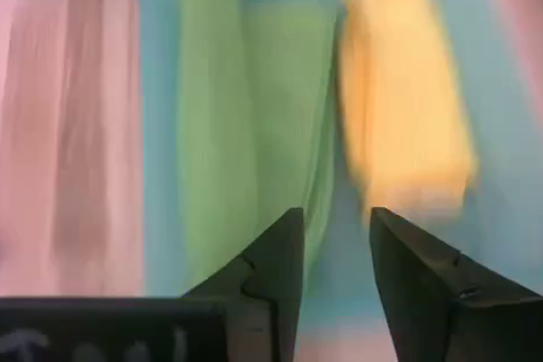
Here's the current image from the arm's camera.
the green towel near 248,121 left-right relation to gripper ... left
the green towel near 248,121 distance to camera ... 9.3 inches
